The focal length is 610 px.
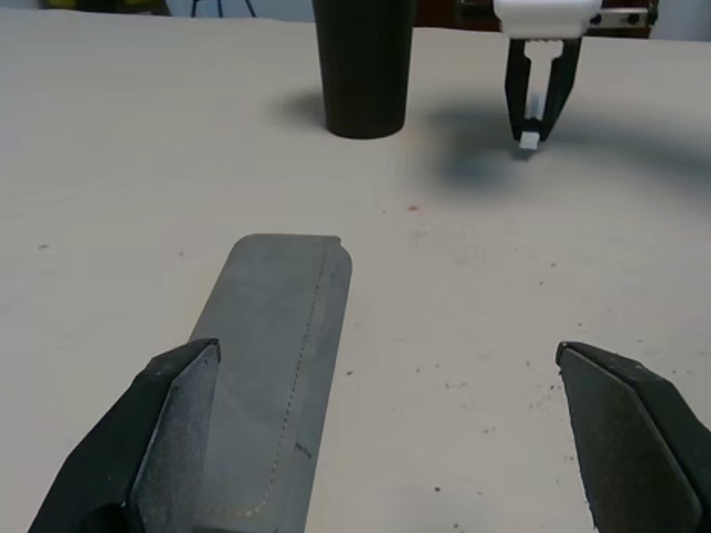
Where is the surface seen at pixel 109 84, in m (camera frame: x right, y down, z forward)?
(-0.230, -0.169, 0.558)

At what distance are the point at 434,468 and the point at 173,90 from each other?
446 mm

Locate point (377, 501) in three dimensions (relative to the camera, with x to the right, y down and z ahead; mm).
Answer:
(7, 75, 189)

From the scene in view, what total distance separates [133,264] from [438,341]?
163 mm

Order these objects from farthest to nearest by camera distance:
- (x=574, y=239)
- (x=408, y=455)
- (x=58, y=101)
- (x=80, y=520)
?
(x=58, y=101) > (x=574, y=239) > (x=408, y=455) > (x=80, y=520)

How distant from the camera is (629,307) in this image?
267mm

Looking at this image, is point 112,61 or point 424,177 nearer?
point 424,177

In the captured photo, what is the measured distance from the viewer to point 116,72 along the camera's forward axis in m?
0.589

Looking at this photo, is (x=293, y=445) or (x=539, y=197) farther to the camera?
(x=539, y=197)

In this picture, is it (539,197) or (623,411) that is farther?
(539,197)

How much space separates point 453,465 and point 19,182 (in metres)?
0.344

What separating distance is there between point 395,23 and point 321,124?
0.098 meters

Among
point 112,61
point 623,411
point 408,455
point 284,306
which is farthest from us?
point 112,61

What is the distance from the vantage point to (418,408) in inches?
8.70

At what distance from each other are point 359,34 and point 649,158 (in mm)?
200

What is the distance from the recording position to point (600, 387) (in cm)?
10.1

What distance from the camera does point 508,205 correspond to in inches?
13.60

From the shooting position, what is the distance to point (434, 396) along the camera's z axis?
0.741 ft

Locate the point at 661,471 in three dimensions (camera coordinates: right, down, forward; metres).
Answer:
(0.042, 0.028, 0.082)

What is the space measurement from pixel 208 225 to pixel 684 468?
294 mm

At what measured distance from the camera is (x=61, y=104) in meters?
0.518

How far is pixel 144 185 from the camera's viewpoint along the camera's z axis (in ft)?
1.257

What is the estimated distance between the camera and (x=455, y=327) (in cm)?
25.9
